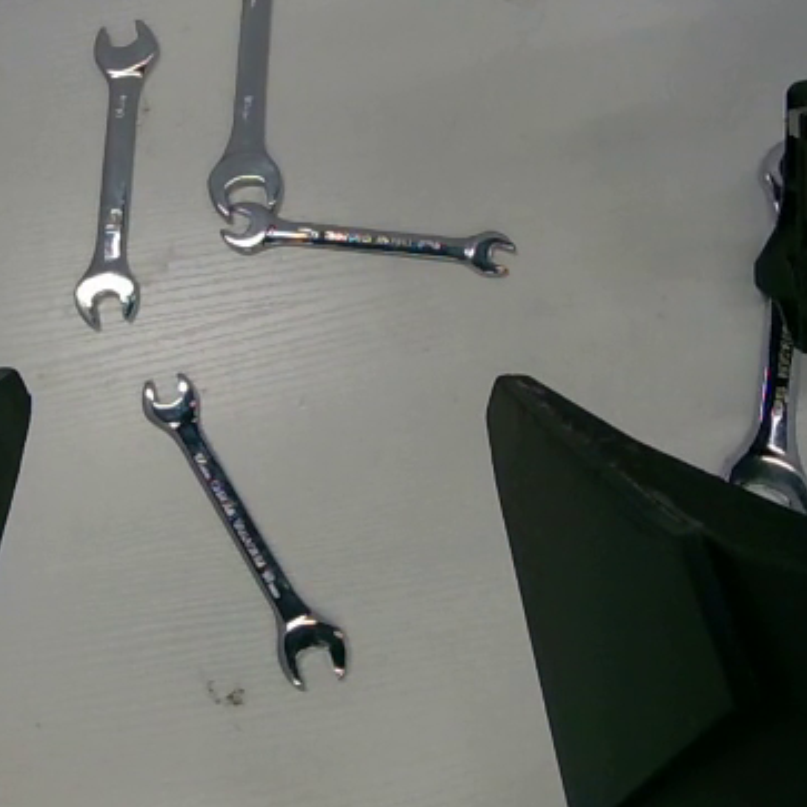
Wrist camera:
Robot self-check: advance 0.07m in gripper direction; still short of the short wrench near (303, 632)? nope
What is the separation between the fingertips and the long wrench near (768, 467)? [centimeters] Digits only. 30.7
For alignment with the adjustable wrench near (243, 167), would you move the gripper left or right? left
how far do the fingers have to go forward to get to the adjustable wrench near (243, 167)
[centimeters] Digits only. 23.1
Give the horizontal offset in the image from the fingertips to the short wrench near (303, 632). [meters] right by 0.013
